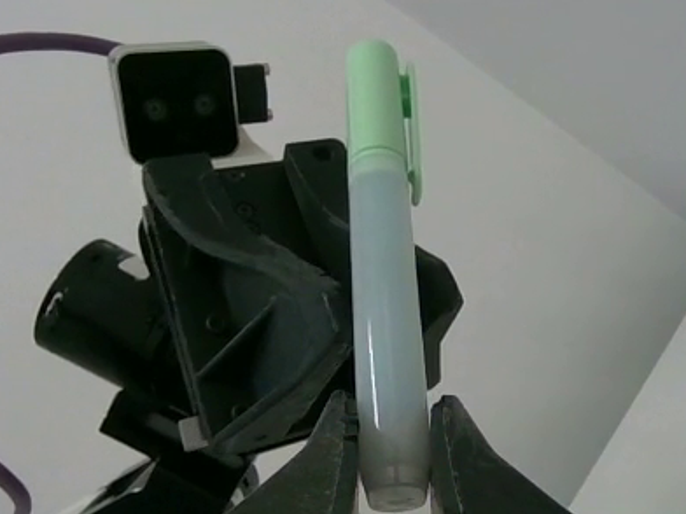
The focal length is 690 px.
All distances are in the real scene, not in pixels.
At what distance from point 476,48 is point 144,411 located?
637 mm

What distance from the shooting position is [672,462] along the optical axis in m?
0.570

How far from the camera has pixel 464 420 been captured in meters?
0.121

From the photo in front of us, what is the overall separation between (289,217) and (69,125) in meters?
0.615

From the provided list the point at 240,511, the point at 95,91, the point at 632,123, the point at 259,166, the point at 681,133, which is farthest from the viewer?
the point at 95,91

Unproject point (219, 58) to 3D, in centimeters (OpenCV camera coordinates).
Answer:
(-4.5, -7.3, 26.5)

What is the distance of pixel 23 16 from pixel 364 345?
0.806 metres

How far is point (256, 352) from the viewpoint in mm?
195

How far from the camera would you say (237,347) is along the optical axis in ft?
0.641

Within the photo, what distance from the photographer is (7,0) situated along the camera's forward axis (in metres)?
0.803

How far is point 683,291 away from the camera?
0.805 m

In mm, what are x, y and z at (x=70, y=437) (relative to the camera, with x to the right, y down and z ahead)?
(-284, 190, 737)

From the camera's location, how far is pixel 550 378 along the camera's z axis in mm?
787

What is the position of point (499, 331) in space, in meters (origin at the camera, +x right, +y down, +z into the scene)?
(0.183, 0.087, 0.790)

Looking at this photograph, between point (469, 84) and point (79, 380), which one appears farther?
point (469, 84)

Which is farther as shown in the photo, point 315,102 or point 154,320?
point 315,102

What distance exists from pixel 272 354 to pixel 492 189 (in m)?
0.662

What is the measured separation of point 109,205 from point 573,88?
514 mm

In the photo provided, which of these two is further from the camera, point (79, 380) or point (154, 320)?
point (79, 380)

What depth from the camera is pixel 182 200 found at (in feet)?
0.707

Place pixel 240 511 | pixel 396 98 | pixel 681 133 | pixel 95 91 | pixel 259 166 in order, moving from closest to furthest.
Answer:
pixel 240 511
pixel 396 98
pixel 259 166
pixel 681 133
pixel 95 91

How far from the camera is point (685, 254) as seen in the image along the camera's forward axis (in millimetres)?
809

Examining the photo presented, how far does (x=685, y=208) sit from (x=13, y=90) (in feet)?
2.507
